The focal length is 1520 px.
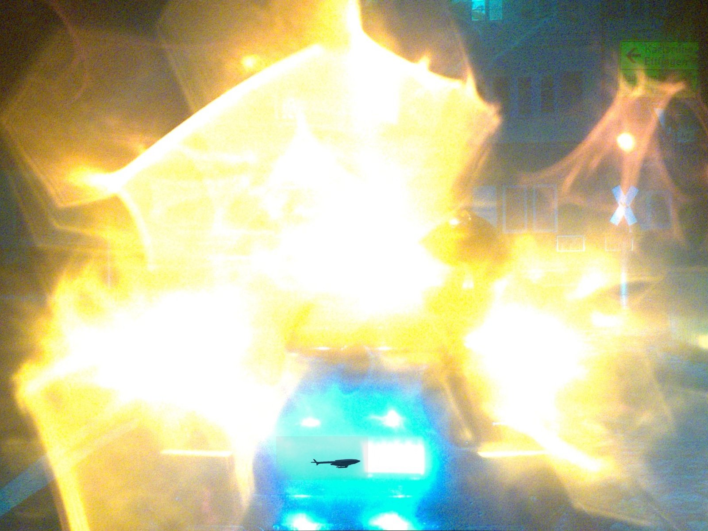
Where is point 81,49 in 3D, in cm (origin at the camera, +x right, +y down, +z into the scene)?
(-1327, -1047, 7410)

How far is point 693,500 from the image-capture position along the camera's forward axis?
791 centimetres

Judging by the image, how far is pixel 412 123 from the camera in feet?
166

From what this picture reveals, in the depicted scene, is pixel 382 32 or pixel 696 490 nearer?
pixel 696 490

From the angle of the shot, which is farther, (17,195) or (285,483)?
(17,195)

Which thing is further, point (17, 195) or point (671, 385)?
point (17, 195)

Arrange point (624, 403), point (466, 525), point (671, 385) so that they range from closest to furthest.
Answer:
point (466, 525), point (624, 403), point (671, 385)

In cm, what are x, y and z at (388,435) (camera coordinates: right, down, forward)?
(13, 64, 572)

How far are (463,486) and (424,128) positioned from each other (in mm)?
45153

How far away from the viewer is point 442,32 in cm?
5020

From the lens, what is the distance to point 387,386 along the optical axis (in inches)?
226

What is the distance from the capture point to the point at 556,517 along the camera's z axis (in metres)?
5.72

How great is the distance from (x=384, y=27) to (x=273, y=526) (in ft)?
151

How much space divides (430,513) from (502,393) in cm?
53

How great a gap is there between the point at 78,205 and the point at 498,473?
4675 centimetres

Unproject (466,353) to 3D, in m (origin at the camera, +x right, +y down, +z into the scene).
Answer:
(0.43, 0.33, 5.77)

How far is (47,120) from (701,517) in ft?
207

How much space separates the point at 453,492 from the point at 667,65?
22.6 metres

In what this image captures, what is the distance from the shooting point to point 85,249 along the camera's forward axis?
5114cm

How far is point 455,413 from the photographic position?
5665mm

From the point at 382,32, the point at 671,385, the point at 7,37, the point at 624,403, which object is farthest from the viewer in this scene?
the point at 7,37

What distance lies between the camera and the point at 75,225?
51400 mm

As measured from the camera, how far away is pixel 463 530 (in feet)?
18.5
